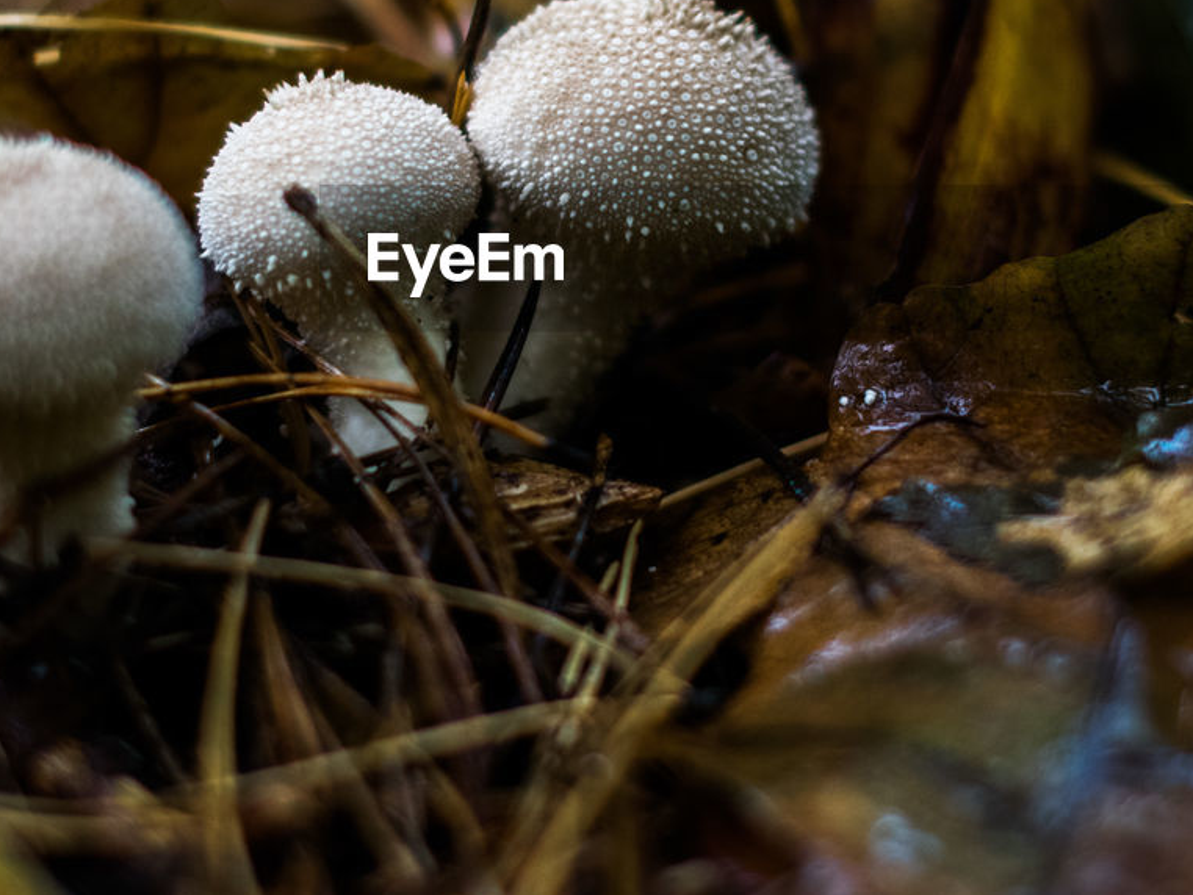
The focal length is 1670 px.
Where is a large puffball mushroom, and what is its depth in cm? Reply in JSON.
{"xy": [631, 163], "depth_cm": 15.0}
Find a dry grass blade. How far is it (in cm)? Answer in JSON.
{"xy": [353, 581], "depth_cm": 13.5}
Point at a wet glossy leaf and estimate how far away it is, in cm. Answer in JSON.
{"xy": [1154, 382], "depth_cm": 14.8}
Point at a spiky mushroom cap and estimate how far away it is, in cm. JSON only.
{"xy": [27, 310], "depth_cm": 12.7}
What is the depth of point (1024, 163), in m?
0.175
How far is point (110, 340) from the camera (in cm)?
13.0
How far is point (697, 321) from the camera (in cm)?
18.6
